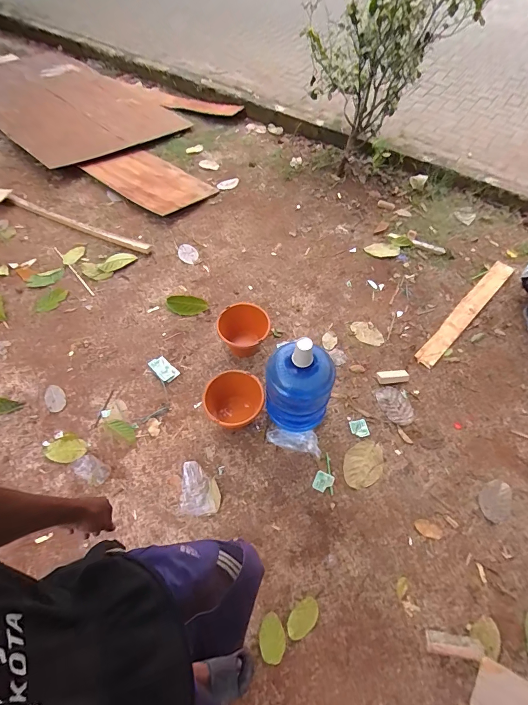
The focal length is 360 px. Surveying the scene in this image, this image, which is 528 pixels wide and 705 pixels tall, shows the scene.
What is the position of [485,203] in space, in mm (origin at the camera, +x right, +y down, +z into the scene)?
(1377, -925, 2260)

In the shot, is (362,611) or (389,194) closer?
(362,611)

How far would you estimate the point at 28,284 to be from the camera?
6.414 feet

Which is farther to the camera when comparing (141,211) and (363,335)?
(141,211)

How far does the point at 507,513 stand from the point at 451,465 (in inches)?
9.22

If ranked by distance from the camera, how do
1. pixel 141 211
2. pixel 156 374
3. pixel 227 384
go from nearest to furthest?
pixel 227 384 → pixel 156 374 → pixel 141 211

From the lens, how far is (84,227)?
7.037ft

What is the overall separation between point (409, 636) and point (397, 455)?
0.584 meters

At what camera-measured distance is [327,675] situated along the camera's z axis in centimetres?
112.4

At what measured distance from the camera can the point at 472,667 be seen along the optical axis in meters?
1.089

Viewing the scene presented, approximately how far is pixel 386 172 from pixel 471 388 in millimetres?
1563

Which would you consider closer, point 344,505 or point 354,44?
point 344,505

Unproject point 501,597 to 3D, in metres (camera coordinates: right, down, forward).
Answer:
(0.780, 0.801, 1.193)

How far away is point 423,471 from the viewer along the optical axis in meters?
1.430

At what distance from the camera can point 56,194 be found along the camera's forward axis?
235.1cm

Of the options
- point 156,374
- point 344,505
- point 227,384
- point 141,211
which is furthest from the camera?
point 141,211

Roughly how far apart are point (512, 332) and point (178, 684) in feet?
6.333

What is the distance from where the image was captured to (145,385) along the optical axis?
1.656 meters

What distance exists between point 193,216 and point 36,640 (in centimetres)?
217.7

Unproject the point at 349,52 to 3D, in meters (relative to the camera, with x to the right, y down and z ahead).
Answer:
(0.498, -1.736, 2.109)

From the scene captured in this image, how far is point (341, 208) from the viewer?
7.436 feet

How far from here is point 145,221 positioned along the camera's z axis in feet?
7.118

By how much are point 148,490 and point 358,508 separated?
2.679 feet
